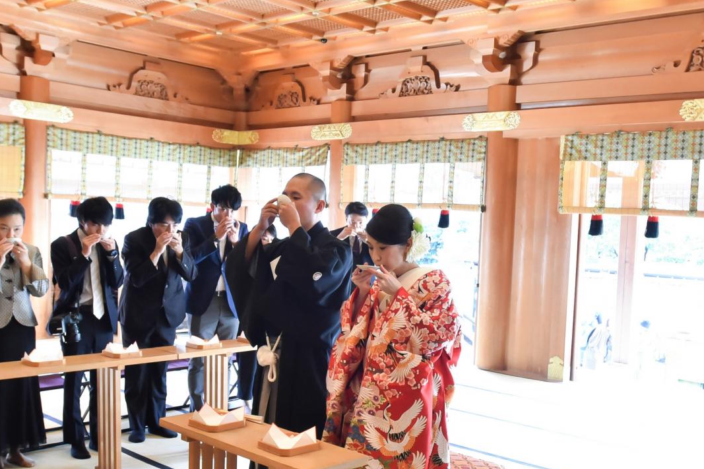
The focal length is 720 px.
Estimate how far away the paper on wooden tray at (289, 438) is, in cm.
275.8
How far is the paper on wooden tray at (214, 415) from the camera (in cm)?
308.0
